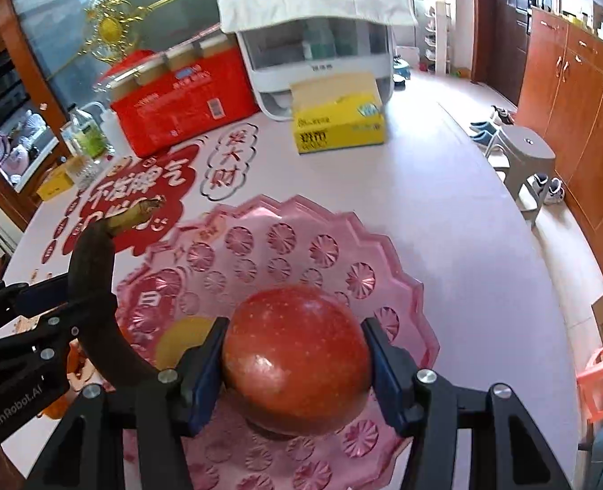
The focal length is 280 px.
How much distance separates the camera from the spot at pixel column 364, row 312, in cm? Approximately 20.7 cm.
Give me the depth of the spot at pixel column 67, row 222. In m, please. Somewhere near 0.452 m.
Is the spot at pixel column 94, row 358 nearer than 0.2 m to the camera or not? Yes.
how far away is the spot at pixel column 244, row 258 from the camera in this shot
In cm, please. 26.2 cm.
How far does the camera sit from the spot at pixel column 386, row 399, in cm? I'd estimate 7.6 cm.
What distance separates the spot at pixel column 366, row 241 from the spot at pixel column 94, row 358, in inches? I get 8.3 in.
